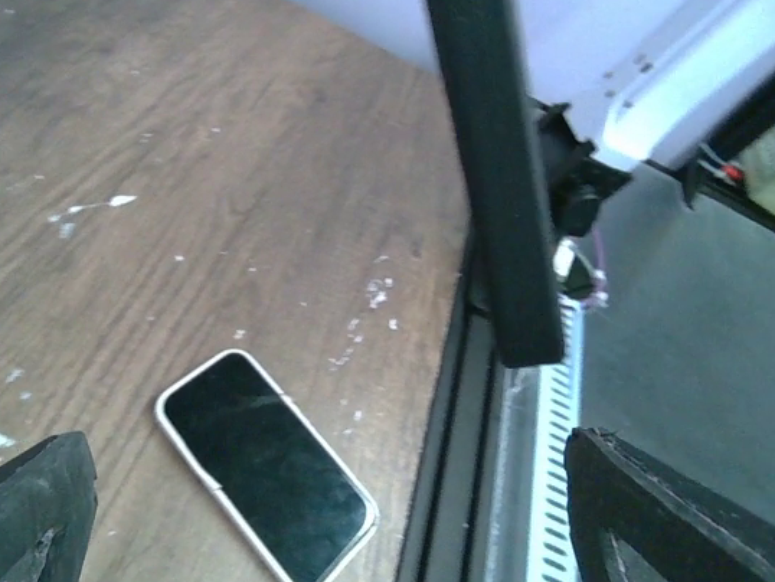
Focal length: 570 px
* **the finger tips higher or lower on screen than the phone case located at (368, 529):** higher
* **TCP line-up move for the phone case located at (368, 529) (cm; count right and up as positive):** 3, -24
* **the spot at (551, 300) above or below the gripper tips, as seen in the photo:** above
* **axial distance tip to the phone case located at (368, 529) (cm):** 18
